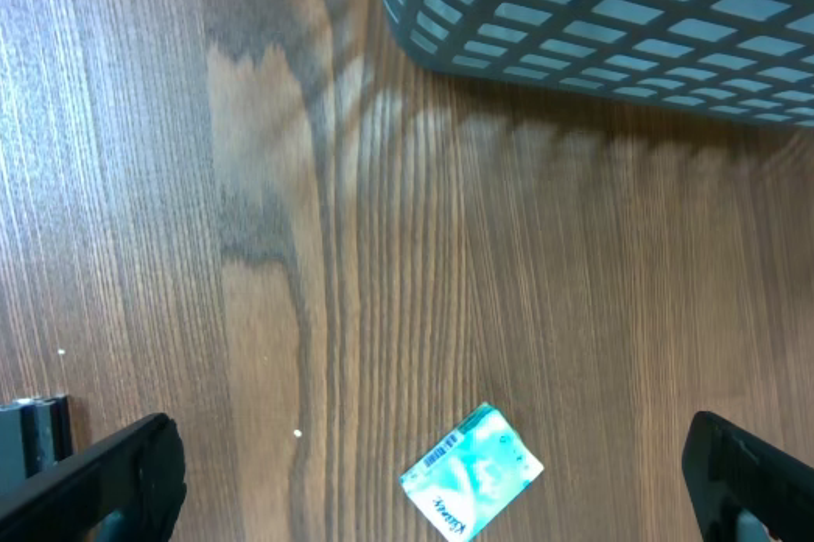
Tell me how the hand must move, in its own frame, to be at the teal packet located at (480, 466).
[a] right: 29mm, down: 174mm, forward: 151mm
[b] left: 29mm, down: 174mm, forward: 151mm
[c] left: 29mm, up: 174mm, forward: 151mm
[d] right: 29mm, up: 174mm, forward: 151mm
a
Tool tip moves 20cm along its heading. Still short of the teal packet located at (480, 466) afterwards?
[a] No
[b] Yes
a
